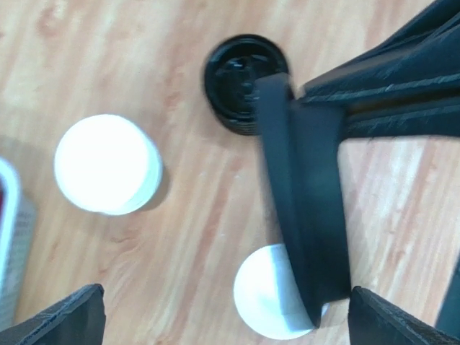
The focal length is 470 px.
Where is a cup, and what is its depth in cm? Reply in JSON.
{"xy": [263, 304], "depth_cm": 44.4}
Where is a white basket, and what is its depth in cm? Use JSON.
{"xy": [11, 207], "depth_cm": 47.1}
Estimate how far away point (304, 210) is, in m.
0.129
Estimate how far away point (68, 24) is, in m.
0.585
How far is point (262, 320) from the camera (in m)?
0.442
